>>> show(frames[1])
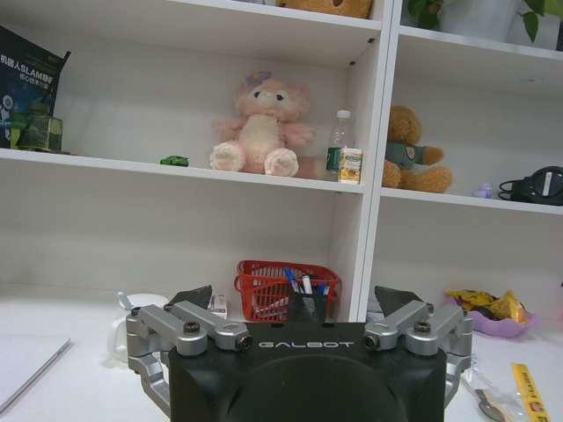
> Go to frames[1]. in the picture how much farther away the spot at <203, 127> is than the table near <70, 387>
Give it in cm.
Just about 43 centimetres.
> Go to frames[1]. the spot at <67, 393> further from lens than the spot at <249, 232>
no
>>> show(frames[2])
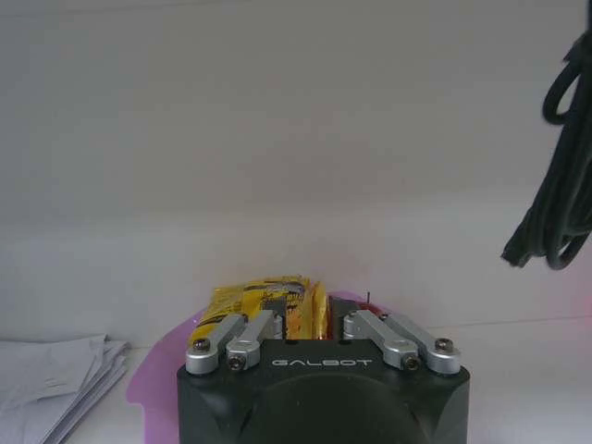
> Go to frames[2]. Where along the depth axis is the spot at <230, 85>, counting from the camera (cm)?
Roughly 37 centimetres from the viewpoint.
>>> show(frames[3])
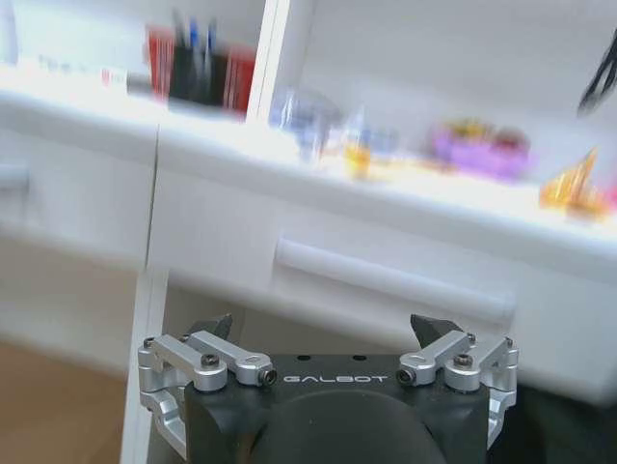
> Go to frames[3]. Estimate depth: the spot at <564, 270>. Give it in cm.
The depth is 33 centimetres.
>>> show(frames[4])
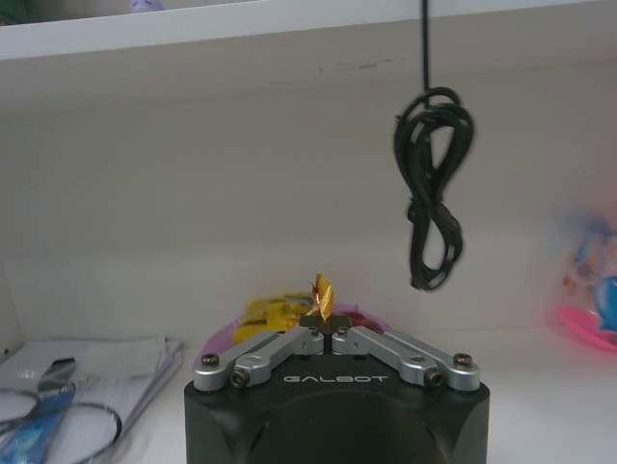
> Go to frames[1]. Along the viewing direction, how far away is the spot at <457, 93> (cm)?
I'd say 99 centimetres.
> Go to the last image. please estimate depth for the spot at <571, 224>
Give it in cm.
It's about 47 centimetres away.
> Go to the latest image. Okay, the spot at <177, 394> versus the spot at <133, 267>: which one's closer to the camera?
I'd say the spot at <177, 394>.
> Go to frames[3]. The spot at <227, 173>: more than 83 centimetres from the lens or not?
no
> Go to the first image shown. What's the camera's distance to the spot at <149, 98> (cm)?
It's 92 centimetres away.
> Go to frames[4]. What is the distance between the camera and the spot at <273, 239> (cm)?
About 49 centimetres from the camera.
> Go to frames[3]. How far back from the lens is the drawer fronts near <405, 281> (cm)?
Approximately 34 centimetres.
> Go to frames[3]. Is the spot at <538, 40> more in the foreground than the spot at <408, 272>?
no
